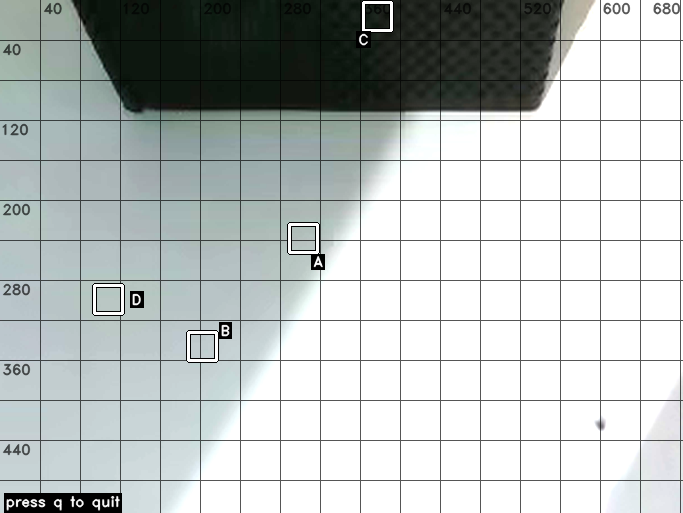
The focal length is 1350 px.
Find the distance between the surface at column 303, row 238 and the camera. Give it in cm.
22.7 cm
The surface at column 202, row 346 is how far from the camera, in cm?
22.1 cm
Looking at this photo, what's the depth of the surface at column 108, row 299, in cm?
22.5 cm
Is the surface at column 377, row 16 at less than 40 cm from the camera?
yes
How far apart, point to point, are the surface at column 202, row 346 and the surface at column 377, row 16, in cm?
6.0 cm
